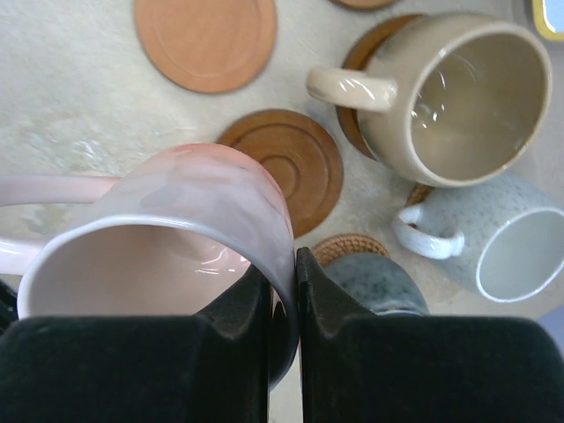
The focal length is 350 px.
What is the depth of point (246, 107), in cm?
25.5
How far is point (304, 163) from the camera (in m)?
0.273
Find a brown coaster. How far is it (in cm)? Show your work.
Location: (286, 141)
Opposite edges: (254, 114), (331, 209)
Size in pixels = √((331 − 254)² + (209 − 114)²) = 122 px
Actual size ≈ 10.0 cm
Distance from the camera = focal length × actual size / size in pixels = 350 × 10.0 / 122 = 28.7 cm
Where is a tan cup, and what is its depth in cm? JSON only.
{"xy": [451, 97], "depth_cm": 24.8}
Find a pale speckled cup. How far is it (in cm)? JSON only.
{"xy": [494, 233], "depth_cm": 22.7}
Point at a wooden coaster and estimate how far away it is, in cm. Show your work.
Location: (210, 46)
Opposite edges: (144, 46), (273, 46)
Size in pixels = 273 − 144 = 129 px
Actual size ≈ 8.5 cm
Distance from the camera = focal length × actual size / size in pixels = 350 × 8.5 / 129 = 23.1 cm
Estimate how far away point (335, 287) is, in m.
0.098
